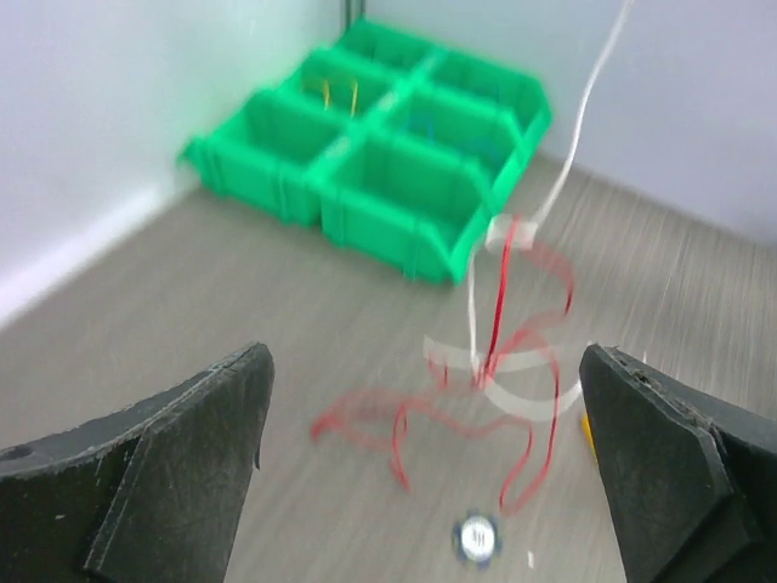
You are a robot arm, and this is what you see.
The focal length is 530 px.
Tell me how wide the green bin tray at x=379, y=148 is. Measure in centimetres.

31.9cm.

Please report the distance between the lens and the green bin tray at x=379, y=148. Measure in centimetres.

61.0cm.

